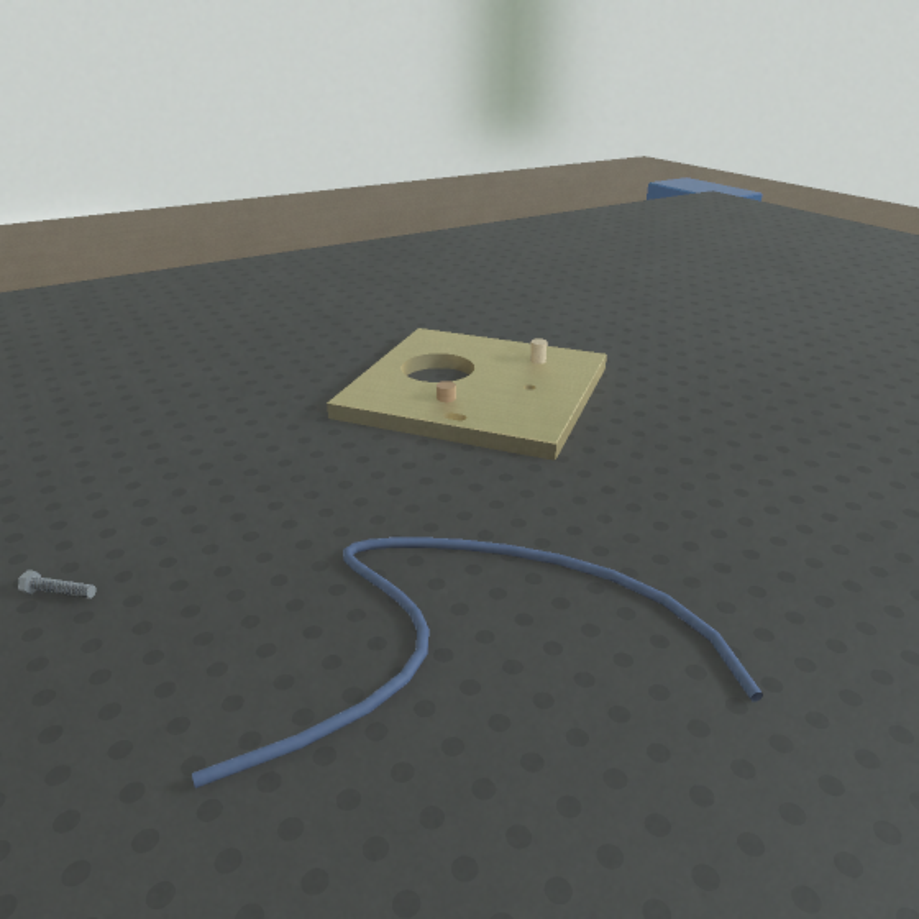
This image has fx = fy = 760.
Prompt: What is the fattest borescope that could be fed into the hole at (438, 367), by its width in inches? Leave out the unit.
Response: 1.7

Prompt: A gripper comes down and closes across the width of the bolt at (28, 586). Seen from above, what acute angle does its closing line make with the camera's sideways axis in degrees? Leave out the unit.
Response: 78

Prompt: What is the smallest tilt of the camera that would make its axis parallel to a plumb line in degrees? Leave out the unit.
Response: 60

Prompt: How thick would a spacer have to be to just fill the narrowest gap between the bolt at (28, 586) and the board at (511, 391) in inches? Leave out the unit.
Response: 6.3

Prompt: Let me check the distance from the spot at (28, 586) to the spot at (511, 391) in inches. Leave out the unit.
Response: 9.8

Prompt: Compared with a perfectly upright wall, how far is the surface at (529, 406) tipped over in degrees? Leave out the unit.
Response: 90

